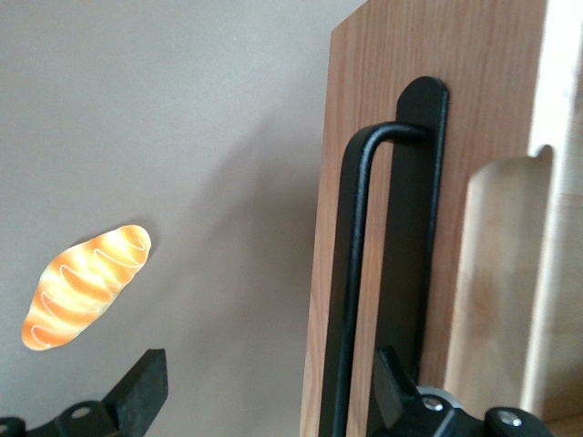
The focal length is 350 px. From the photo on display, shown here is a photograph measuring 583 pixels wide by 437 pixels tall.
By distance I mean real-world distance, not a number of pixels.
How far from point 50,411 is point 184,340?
0.137m

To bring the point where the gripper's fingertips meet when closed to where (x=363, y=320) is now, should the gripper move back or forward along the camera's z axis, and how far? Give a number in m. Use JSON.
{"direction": "forward", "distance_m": 0.028}

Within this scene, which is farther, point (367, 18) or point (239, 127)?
point (239, 127)

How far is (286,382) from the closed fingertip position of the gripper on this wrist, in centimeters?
30.4

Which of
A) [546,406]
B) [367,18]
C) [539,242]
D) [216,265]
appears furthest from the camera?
[216,265]

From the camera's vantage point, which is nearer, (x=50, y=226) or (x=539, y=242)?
(x=539, y=242)

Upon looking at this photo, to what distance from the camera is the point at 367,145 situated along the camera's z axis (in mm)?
140

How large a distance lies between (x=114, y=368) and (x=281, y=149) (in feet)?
0.947

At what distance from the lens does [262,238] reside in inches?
15.70

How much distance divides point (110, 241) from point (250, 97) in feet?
0.656

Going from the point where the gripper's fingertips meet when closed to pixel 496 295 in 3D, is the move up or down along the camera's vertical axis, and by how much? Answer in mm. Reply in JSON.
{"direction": "up", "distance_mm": 25}

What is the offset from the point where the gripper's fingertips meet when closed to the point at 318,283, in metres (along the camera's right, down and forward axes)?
(0.029, -0.011, 0.081)

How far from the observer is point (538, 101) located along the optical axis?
0.362 ft

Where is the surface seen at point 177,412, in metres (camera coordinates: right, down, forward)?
(-0.129, 0.209, 0.387)

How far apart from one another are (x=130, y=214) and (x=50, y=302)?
102 mm

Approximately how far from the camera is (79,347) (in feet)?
1.136

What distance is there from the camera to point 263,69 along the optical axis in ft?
1.235

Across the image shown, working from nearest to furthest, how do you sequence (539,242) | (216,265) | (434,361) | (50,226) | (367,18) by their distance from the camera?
(539,242) → (434,361) → (367,18) → (50,226) → (216,265)

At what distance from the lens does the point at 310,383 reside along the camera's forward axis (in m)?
0.251

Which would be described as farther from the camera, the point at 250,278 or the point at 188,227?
the point at 250,278

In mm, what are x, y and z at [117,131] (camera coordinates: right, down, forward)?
(-168, -87, 333)

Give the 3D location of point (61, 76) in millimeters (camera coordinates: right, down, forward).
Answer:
(-207, -131, 312)

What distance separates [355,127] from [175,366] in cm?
31.8

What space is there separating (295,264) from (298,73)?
0.217m

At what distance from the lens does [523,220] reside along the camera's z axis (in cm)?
12.5

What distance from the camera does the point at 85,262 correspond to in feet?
1.019

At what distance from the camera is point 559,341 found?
267 mm
